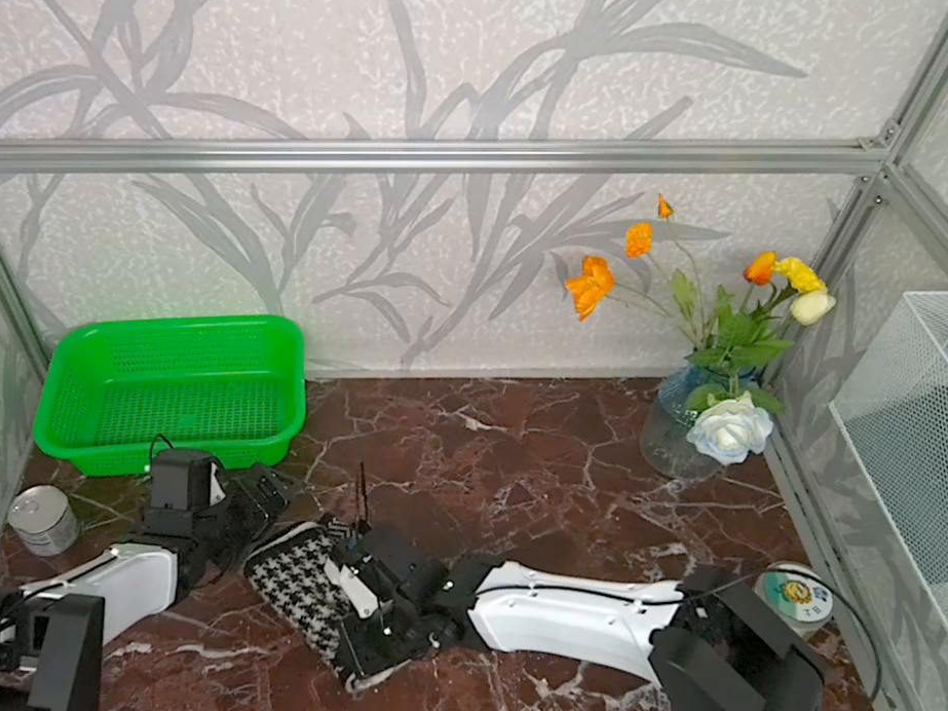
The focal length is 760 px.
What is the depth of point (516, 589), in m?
0.629
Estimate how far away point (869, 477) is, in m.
0.849
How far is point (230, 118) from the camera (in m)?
0.946
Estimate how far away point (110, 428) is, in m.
1.169
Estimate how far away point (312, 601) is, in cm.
88.3
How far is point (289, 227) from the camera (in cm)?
107.1
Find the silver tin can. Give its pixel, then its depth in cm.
(46, 524), 98.3 cm
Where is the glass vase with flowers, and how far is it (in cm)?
(714, 410), 83.1 cm
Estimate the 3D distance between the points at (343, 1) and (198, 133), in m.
0.244
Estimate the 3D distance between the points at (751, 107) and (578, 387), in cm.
45.9
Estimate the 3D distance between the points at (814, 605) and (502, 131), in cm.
69.0
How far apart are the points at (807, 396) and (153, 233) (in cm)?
101.9
